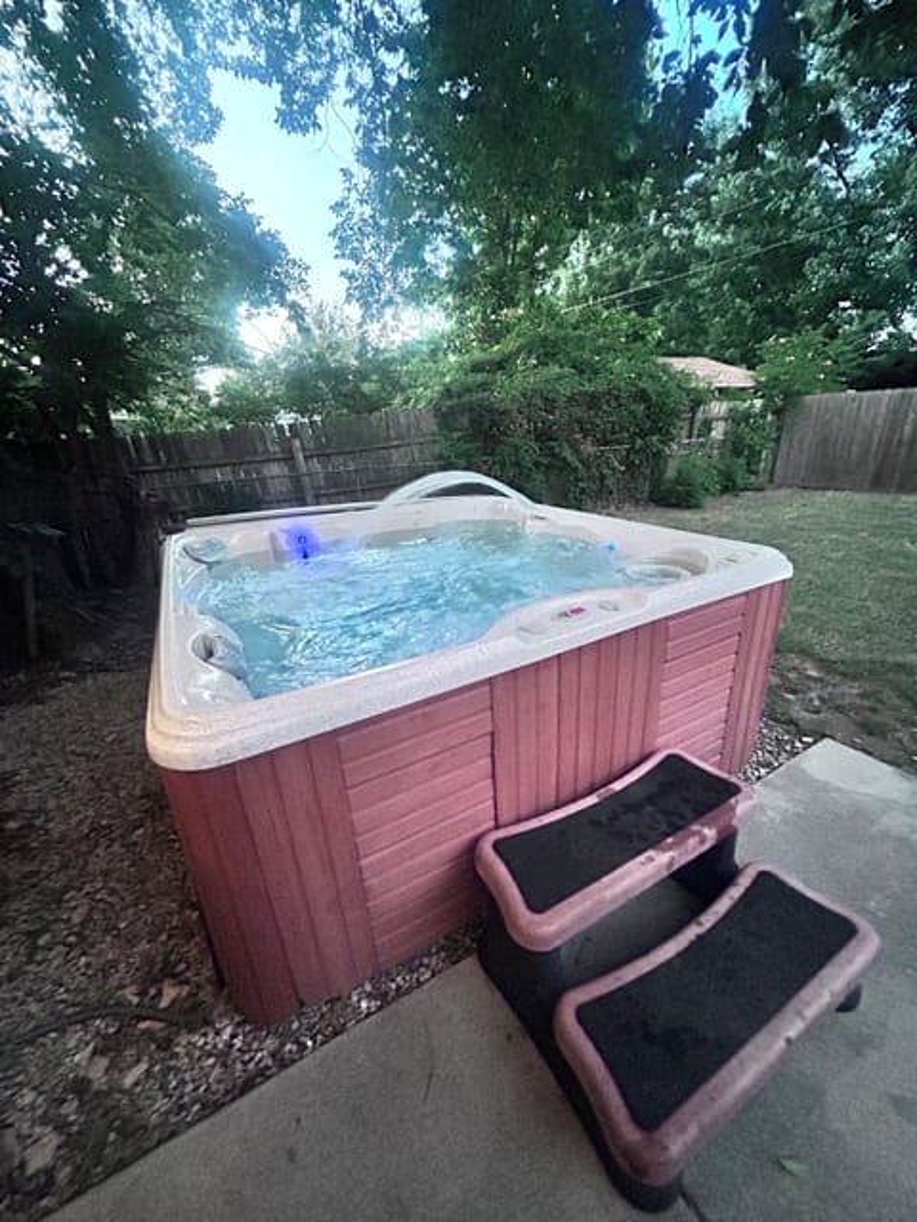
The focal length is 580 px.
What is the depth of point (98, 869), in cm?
200.6
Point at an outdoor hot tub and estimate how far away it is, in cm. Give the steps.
Pixel: (434, 724)
Edge pixels: (176, 821), (778, 552)
Apparent size = √((778 - 176)² + (821 - 552)²) = 659 px
Physical size ≈ 195.0 cm
Depth = focal length · physical size / apparent size = 580 · 195.0 / 659 = 171.6 cm
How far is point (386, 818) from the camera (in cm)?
159.3
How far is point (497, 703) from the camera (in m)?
1.680
